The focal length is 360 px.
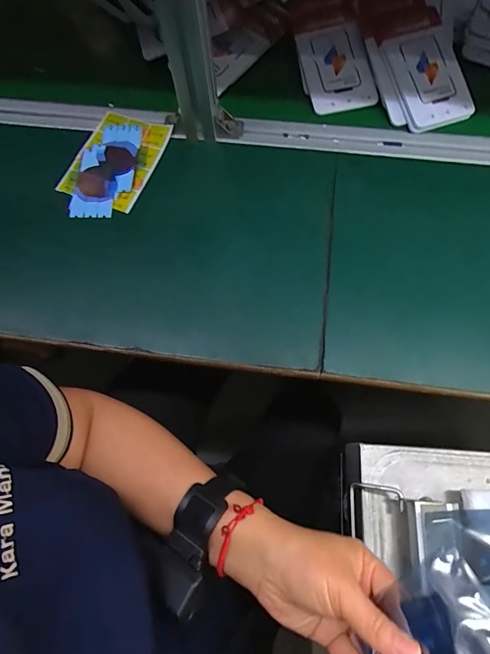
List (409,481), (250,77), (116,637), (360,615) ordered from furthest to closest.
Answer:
1. (250,77)
2. (409,481)
3. (360,615)
4. (116,637)

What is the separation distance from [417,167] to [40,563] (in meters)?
0.538

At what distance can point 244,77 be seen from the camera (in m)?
0.506

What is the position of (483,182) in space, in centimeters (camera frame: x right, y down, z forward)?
(29.7, -18.0, 45.5)

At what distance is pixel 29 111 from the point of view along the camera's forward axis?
0.479m

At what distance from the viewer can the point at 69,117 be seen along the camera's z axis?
48.9cm

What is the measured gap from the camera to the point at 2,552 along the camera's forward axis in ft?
0.645

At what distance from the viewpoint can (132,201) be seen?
17.62 inches

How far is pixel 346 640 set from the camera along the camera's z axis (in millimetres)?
261

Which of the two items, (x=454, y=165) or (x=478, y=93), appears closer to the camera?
(x=454, y=165)

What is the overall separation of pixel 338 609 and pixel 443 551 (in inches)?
5.04

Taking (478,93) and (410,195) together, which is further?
(478,93)

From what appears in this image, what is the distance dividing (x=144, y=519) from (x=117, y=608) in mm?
81

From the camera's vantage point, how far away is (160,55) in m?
0.485

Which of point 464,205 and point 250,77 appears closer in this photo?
point 464,205

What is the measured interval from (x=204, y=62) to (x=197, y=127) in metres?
0.094

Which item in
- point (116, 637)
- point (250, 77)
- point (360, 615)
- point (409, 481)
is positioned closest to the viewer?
point (116, 637)

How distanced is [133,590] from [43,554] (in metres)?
0.075

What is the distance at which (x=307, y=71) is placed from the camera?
492mm

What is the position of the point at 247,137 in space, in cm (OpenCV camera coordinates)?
(0.3, -24.8, 47.9)

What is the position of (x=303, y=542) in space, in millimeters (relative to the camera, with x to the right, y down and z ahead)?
(43, 157, 266)

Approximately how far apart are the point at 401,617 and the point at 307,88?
0.569 m

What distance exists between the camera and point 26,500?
22.2cm
